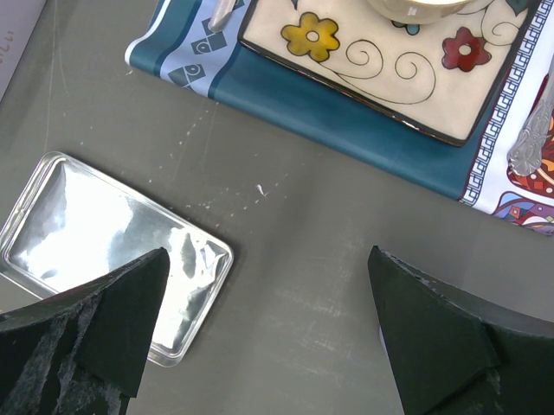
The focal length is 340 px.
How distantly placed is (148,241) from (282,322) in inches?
5.43

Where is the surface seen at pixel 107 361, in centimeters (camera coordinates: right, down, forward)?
(-4.8, 4.3, 9.5)

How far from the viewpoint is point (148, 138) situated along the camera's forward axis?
304 mm

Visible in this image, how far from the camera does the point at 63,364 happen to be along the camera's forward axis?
0.246ft

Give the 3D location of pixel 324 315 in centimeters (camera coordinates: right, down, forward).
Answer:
(4.1, 9.1, 29.5)

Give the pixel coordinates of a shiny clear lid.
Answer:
(104, 251)

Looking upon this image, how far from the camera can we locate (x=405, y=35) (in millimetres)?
287

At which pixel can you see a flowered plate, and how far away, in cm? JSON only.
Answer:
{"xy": [389, 69], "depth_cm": 28.6}

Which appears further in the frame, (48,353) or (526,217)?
(526,217)

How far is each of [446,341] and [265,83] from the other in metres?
0.259

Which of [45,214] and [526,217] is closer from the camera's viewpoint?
[526,217]

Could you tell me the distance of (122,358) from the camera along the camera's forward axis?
104mm

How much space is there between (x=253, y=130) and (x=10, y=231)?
0.774ft

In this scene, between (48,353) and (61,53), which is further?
(61,53)

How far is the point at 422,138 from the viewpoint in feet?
0.946

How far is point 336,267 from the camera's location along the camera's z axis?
0.296 m

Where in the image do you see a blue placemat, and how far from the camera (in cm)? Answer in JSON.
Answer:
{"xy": [345, 129], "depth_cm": 29.0}

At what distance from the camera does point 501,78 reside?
276 millimetres

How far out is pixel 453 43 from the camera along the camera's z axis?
0.284 meters
